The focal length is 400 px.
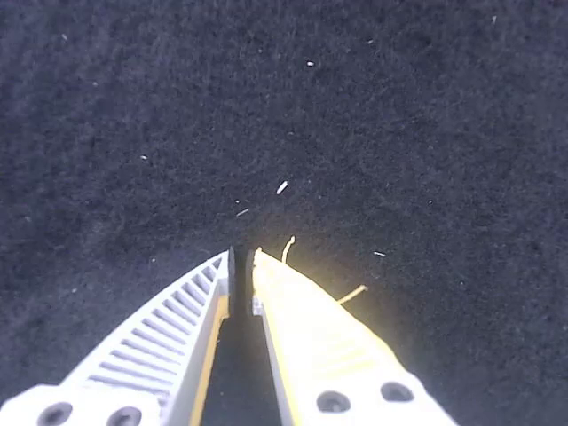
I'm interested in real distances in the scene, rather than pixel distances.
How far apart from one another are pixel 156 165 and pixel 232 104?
0.105 feet

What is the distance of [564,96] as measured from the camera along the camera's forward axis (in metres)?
0.150

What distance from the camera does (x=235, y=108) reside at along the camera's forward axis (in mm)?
134

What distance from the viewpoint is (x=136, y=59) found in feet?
0.414

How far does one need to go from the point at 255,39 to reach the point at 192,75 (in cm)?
2.3

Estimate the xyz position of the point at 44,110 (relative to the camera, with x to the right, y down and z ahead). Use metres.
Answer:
(-0.070, -0.030, 0.125)

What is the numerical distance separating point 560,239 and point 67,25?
187mm

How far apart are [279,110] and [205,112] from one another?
0.079ft

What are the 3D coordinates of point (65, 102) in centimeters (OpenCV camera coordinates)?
(-6.4, -3.2, 12.5)

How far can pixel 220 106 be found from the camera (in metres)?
0.131

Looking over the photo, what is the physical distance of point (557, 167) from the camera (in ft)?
0.483

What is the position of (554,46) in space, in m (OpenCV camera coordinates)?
(0.102, -0.058, 0.146)

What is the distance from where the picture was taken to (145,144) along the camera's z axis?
0.129 meters

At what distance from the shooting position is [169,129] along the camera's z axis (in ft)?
0.425

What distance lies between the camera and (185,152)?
131 mm

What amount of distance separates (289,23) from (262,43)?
0.043 feet

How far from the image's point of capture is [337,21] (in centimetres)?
13.7

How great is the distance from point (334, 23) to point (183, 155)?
0.068 m
